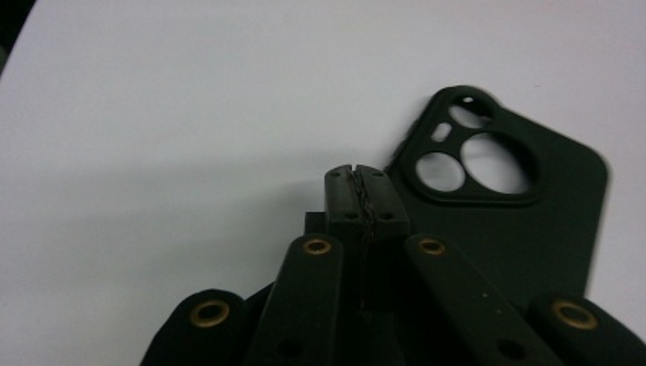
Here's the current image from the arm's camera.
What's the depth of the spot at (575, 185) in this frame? 12.4 cm
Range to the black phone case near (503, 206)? 11.7 cm
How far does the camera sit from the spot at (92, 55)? 15.3 cm
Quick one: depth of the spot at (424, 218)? 10.1 cm
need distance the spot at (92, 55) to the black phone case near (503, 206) 18.8 cm
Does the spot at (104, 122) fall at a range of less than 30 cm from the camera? Yes
